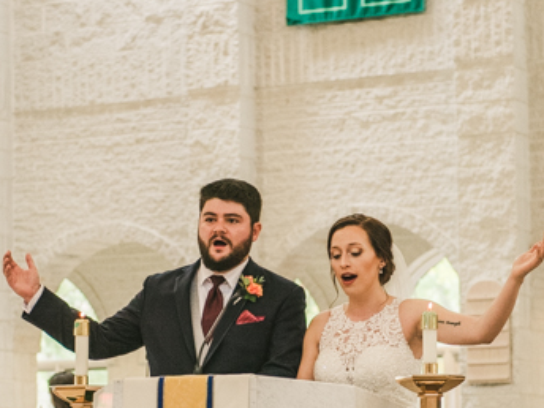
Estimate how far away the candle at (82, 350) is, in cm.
349.3
